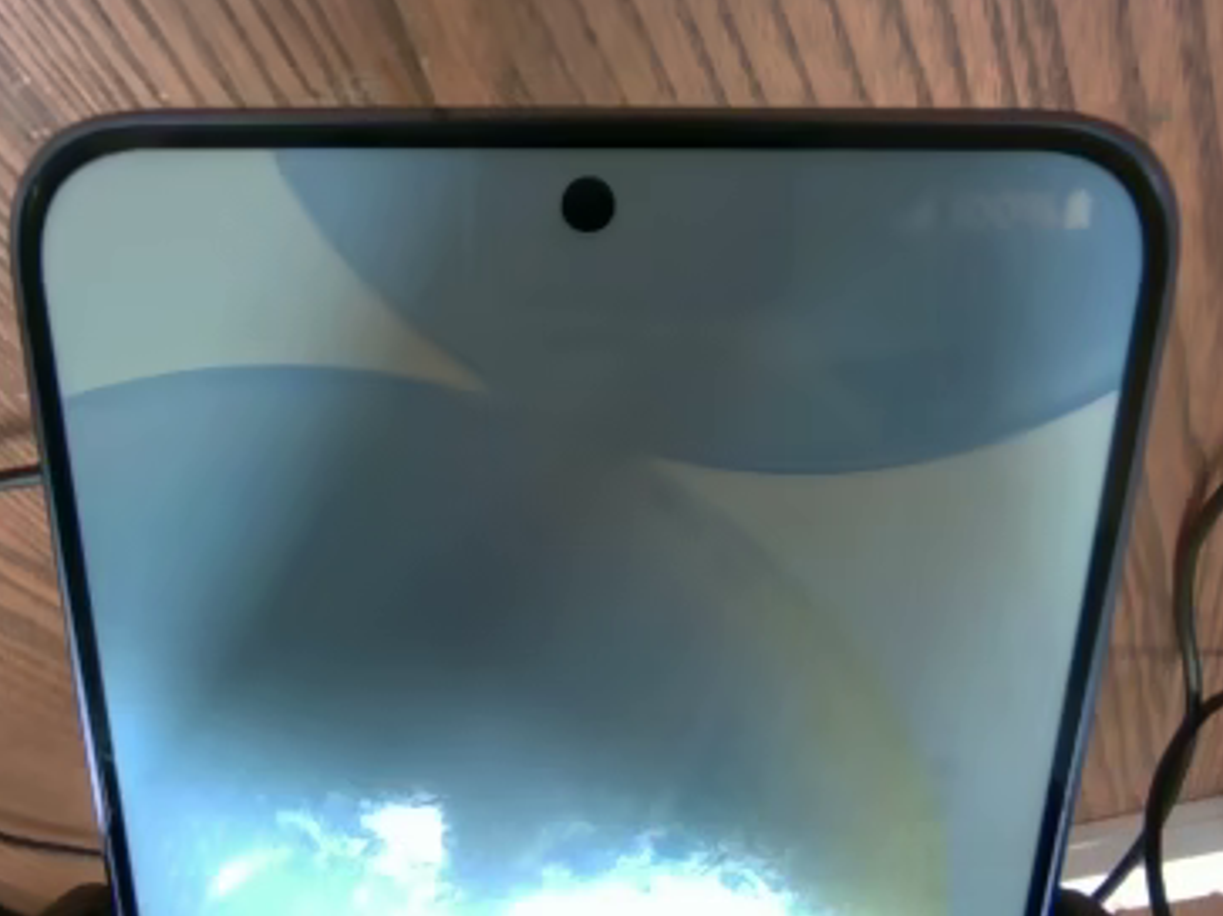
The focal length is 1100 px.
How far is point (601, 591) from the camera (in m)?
0.07
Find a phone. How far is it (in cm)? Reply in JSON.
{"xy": [591, 429], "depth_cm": 6.8}
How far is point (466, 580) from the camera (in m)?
0.07
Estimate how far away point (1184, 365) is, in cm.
24.1
